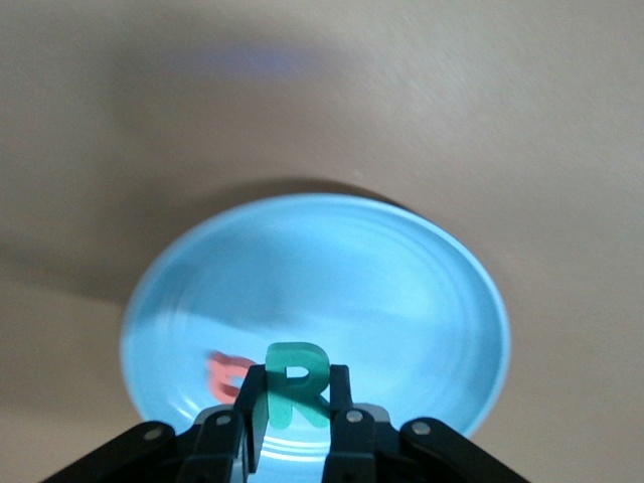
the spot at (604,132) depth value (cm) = 17.7
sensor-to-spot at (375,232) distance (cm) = 18.8
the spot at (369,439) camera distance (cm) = 10.7
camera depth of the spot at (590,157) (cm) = 18.2
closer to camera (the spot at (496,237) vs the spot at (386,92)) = spot at (386,92)
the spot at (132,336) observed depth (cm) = 18.8
